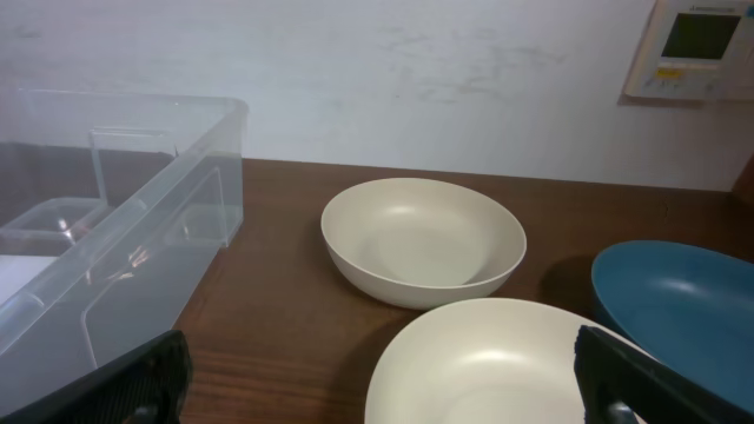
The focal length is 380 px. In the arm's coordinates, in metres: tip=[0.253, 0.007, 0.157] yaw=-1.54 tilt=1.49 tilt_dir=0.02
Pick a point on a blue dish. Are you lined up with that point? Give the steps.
Blue dish: at (674, 289)
Where the gripper would land if it went straight down: below the picture
Gap right in the picture ≈ 0.307 m
Gap up in the picture ≈ 0.225 m
Picture right, in the arm's axes = (cos(yaw), sin(yaw)) = (cos(-1.54), sin(-1.54)) = (0.031, -1.000)
Picture up, in the arm's axes = (-sin(yaw), cos(yaw)) = (1.000, 0.031)
Move = gap right · picture right + gap up · picture up = 0.307 · (0.031, -1.000) + 0.225 · (1.000, 0.031) = (0.235, -0.300) m
Goal = tip + move = (0.253, 0.007) + (0.235, -0.300) = (0.488, -0.293) m
Length of the move = √(0.235² + (-0.300)²) = 0.381 m
Lined up (within 0.02 m)? 0.381 ≥ 0.02, so no
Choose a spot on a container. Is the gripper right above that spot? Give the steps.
Container: at (77, 264)
Where the gripper would land if it went straight down: below the picture
Gap right in the picture ≈ -0.147 m
Gap up in the picture ≈ 0.088 m
Picture right, in the arm's axes = (cos(yaw), sin(yaw)) = (cos(-1.54), sin(-1.54)) = (0.031, -1.000)
Picture up, in the arm's axes = (-sin(yaw), cos(yaw)) = (1.000, 0.031)
Move = gap right · picture right + gap up · picture up = -0.147 · (0.031, -1.000) + 0.088 · (1.000, 0.031) = (0.083, 0.150) m
Goal = tip + move = (0.253, 0.007) + (0.083, 0.150) = (0.336, 0.157) m
Length of the move = √(0.083² + 0.150²) = 0.171 m
Lined up (within 0.02 m)? 0.171 ≥ 0.02, so no
